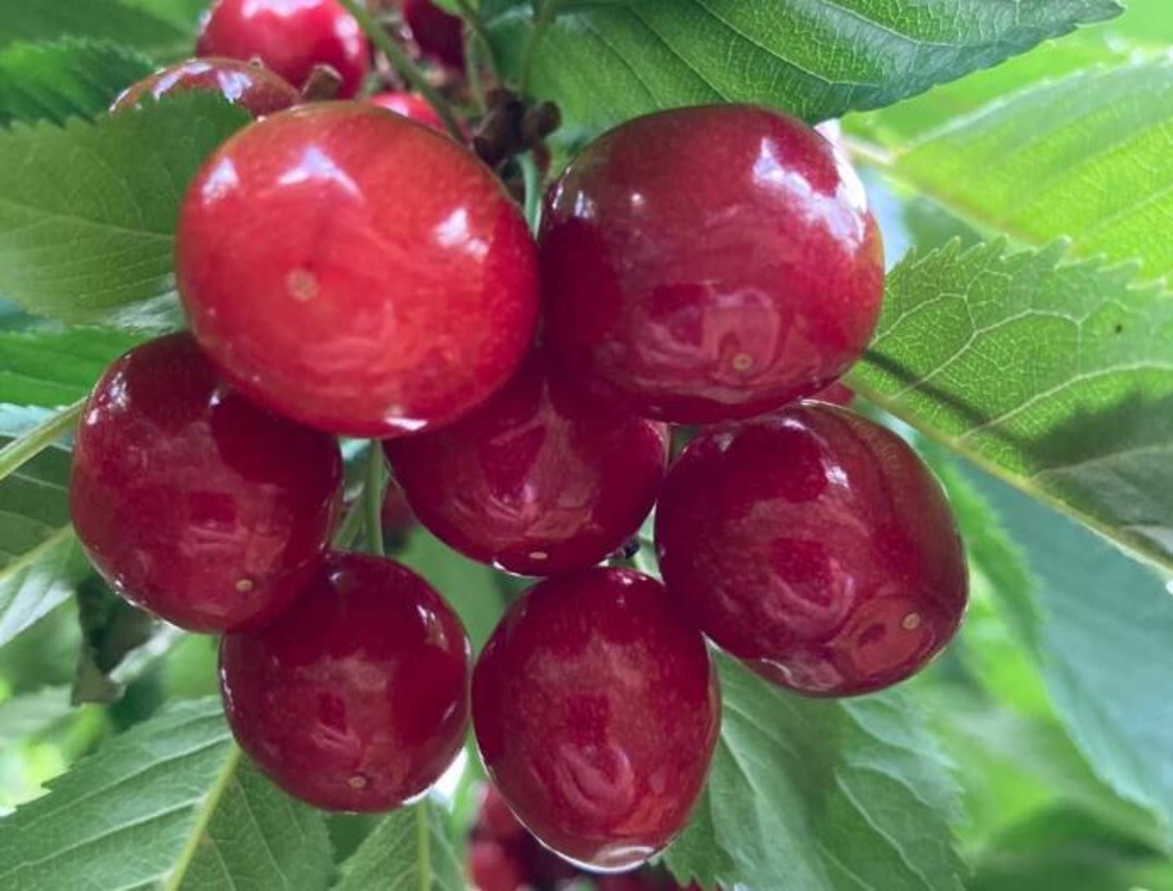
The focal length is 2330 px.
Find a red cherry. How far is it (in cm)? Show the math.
Position in the image: (357, 269)
Opposite edges: (191, 191), (524, 351)
Size in the image = √((524 - 191)² + (351 - 191)²) = 369 px
Physical size ≈ 2.5 cm
Depth = focal length × physical size / size in the image = 2330 × 2.5 / 369 = 15.8 cm
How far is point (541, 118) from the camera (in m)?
0.201
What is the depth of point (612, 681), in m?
0.181
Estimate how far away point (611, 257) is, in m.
0.166
